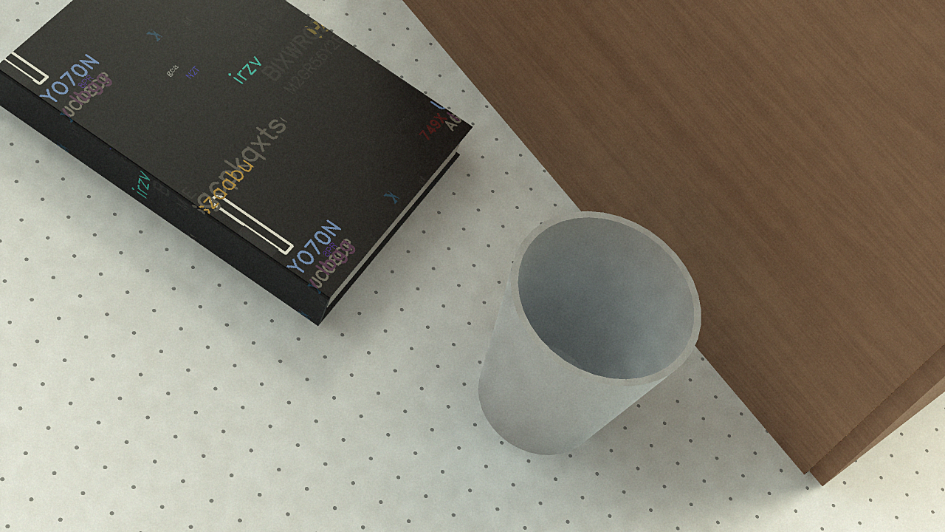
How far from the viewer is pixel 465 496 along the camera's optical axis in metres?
0.665

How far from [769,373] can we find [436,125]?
187 millimetres

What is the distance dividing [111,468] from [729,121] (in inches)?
11.22

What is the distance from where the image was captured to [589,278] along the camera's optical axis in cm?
67.5

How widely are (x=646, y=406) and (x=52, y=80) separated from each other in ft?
0.972

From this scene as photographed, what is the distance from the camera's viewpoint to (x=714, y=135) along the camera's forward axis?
665 mm

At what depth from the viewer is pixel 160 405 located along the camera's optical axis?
64.9 centimetres

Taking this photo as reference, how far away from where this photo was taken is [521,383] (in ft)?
2.090

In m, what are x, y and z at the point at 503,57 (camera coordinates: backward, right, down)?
(-0.754, 0.015, -0.098)

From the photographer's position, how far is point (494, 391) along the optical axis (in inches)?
26.23

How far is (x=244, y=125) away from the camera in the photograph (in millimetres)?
704

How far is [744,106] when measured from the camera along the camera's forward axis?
0.643 meters

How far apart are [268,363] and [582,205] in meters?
0.176

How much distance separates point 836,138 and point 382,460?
0.225 m

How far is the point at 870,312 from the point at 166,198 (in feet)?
0.975

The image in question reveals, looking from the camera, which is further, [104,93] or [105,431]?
[104,93]

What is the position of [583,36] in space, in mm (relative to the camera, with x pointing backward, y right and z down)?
(-702, 49, -101)

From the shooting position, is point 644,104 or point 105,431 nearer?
point 105,431

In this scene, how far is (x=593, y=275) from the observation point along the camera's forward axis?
2.209 ft

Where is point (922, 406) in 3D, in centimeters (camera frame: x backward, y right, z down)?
(-73.1, 20.6, 6.4)
